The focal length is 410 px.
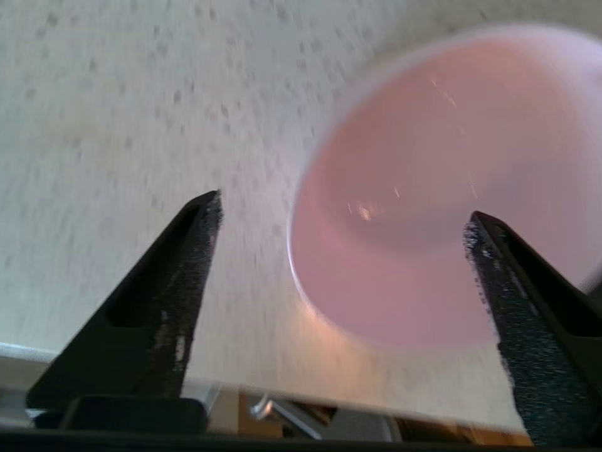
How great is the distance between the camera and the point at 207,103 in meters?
0.155

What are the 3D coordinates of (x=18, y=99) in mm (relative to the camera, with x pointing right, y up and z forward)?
(-100, 45, 146)

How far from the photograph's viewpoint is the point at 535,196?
6.27 inches

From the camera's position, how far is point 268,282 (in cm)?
21.3

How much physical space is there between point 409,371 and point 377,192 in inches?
6.20

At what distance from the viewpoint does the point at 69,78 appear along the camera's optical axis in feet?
0.470

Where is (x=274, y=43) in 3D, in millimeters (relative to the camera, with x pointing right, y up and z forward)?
(-9, 65, 147)

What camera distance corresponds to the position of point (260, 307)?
0.727 feet

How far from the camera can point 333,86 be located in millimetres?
158

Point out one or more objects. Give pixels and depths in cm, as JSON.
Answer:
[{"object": "pink bowl", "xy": [469, 144], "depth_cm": 16.0}]

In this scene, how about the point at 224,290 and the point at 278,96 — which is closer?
the point at 278,96

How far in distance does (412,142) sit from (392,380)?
0.180 m

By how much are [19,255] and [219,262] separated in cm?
8.8

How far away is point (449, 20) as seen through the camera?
0.152m

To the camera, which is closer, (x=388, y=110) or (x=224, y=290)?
(x=388, y=110)

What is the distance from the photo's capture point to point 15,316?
0.652ft

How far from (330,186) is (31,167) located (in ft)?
0.395
